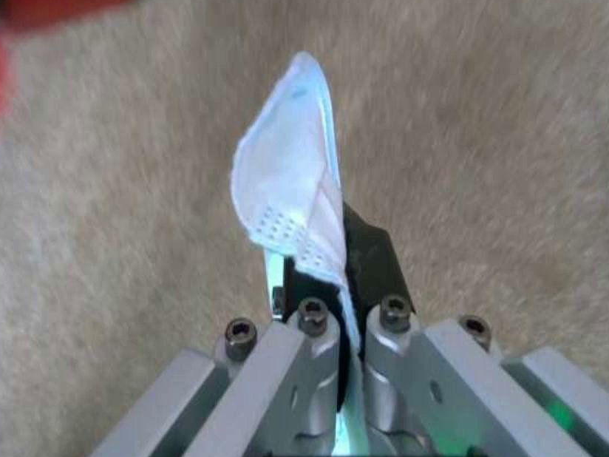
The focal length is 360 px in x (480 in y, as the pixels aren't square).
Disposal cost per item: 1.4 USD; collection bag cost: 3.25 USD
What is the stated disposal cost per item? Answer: 1.4 USD
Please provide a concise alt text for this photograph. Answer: A metal gripper holds a folded pale blue and white face mask above a beige carpet.
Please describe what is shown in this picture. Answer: The picture shows a grey and black mechanical gripper grasping a light blue and white disposable face mask over a beige carpet, with a blurred red object at the upper left.
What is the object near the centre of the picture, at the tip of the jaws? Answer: It is a folded disposable face mask.
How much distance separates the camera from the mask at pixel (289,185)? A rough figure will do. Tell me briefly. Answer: Looks like 5 in.
